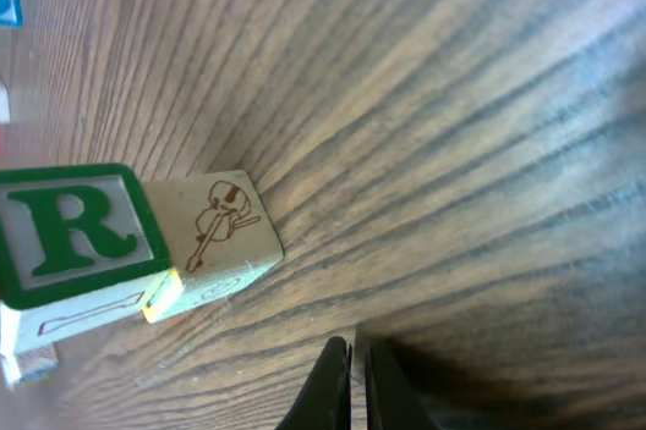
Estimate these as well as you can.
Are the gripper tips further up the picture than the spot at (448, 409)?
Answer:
Yes
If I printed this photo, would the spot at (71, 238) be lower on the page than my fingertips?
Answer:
No
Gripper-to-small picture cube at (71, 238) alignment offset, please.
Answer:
Left by 0.060 meters / up by 0.033 meters
